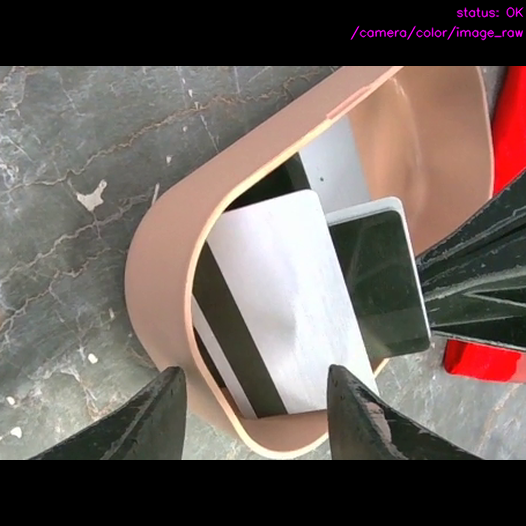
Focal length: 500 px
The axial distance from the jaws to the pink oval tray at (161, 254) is 2 cm.
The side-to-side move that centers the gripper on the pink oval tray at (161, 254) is 3 cm to the left.
